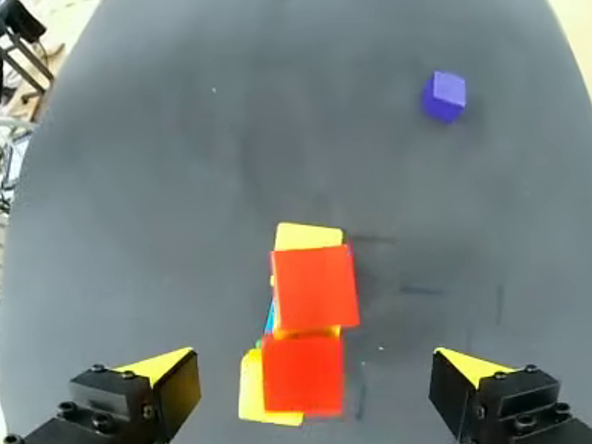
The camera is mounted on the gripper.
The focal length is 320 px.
Prompt: Is it untrue that the purple cube at pixel x=444, y=97 is not left of the top red cube at pixel x=314, y=277?
Response: no

Prompt: With view-space z negative in front of the camera, would the purple cube at pixel x=444, y=97 or the top red cube at pixel x=314, y=277 have a z of smaller magnitude? Answer the top red cube at pixel x=314, y=277 or the purple cube at pixel x=444, y=97.
Response: the top red cube

Prompt: If the wrist camera rolled 180 degrees about its lens axis, on which side of the top red cube at pixel x=314, y=277 would the purple cube at pixel x=444, y=97 appear, left or right?
Response: left

